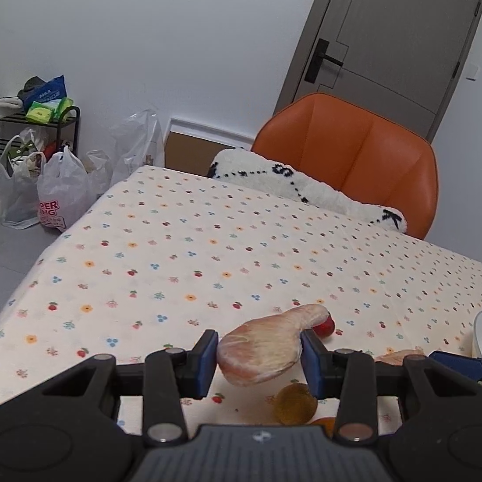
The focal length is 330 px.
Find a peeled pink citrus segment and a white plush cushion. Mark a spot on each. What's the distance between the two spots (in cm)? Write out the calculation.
Peeled pink citrus segment: pixel (264, 349), depth ~ 14.3 cm
White plush cushion: pixel (308, 185), depth ~ 72.3 cm
Difference across the image ~ 23.5 cm
Depth difference = 72.3 - 14.3 = 58.0 cm
Distance = sqrt(difference across the image**2 + depth difference**2) = sqrt(23.5**2 + 58.0**2) = 62.6 cm
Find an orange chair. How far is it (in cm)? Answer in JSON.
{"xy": [351, 160], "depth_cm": 79.1}
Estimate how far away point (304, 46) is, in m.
1.305
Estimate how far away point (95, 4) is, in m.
1.086
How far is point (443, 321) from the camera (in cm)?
32.9
